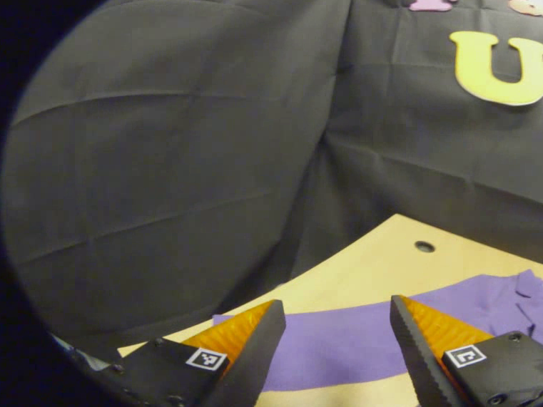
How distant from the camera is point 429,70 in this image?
1.626ft

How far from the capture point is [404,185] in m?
0.684

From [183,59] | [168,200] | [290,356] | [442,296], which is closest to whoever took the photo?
[290,356]

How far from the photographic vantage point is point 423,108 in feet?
1.821

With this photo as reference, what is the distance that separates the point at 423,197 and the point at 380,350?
0.608 m

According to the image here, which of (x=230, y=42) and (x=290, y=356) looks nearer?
(x=290, y=356)

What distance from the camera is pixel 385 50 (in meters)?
0.596

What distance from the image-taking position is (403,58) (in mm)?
554

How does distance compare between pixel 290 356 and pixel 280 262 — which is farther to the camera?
pixel 280 262

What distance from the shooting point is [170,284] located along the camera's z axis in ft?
2.293

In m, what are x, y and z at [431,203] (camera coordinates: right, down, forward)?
(0.512, 0.002, 0.607)

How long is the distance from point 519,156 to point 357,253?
0.562 meters

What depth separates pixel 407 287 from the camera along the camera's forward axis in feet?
1.080

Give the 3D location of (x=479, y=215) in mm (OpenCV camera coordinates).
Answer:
(607, 47, 467)

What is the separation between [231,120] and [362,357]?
73.0 centimetres

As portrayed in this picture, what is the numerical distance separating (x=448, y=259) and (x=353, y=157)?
584 mm

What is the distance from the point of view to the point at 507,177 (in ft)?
1.221

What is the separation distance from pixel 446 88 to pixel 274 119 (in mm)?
601

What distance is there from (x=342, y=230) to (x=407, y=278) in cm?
63.0

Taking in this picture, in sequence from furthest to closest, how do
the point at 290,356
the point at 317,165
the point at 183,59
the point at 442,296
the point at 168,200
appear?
1. the point at 317,165
2. the point at 168,200
3. the point at 183,59
4. the point at 442,296
5. the point at 290,356

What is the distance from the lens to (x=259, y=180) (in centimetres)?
82.5

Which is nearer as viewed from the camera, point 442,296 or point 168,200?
point 442,296

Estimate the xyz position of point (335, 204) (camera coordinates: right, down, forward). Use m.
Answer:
(0.284, 0.008, 0.984)
